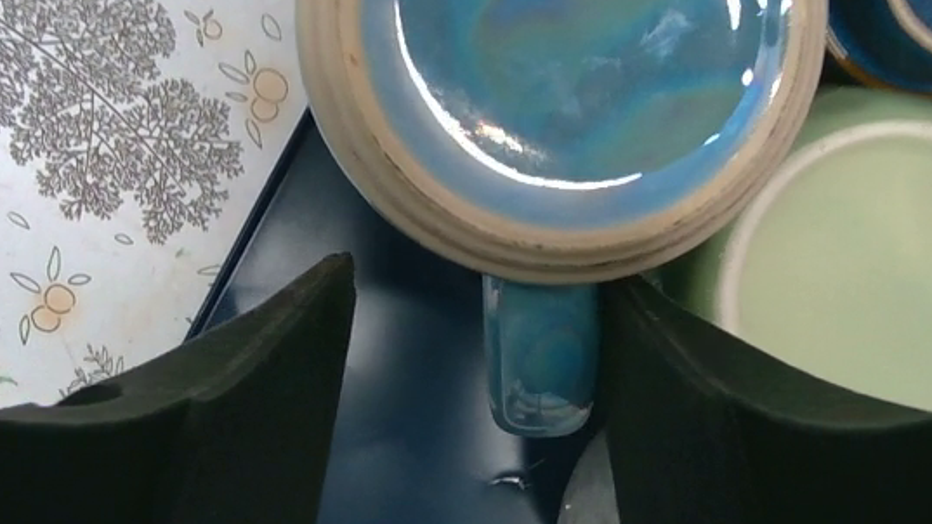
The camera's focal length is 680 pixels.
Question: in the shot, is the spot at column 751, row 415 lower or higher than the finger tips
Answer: Lower

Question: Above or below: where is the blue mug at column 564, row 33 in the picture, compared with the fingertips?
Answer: Above

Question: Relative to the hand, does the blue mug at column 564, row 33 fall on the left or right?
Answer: Right

